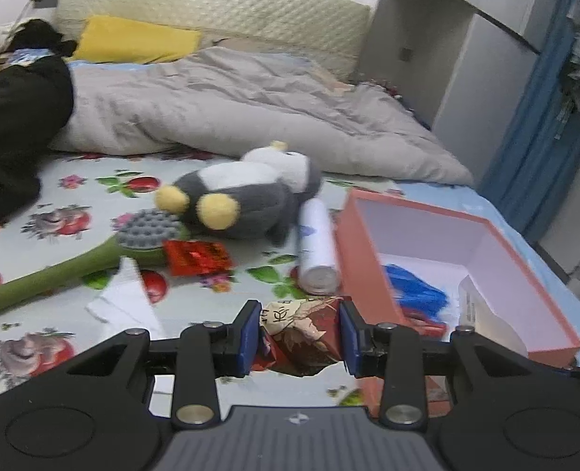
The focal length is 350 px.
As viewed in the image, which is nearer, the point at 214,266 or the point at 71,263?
the point at 71,263

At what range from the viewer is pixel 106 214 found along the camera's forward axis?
1.770 feet

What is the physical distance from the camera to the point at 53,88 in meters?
0.516

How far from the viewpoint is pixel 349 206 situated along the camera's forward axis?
567 mm

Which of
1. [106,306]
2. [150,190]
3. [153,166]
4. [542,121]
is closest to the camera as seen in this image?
[106,306]

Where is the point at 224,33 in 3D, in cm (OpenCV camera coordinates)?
(-37.1, -112.5, 172.0)

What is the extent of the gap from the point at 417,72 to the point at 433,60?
0.160 meters

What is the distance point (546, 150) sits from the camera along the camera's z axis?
1844 mm

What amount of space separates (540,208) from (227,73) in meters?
2.196

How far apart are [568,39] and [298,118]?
87.69 inches

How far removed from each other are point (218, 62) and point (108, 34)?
32.17 inches

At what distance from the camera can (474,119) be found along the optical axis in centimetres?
202.0

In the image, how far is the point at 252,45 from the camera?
5.838ft

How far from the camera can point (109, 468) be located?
0.042m

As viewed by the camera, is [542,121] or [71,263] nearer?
[71,263]

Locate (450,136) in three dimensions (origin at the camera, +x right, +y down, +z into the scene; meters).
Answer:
(1.042, -0.638, 2.068)

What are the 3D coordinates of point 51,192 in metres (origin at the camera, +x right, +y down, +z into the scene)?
(-0.443, -0.076, 0.545)

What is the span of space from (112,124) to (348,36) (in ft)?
5.625

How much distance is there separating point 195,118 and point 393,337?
734 mm

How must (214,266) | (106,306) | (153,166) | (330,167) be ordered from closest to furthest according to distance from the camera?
(106,306)
(214,266)
(153,166)
(330,167)

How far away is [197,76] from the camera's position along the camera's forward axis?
3.488ft

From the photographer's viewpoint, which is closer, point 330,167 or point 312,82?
point 330,167

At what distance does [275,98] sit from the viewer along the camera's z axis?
1024 mm
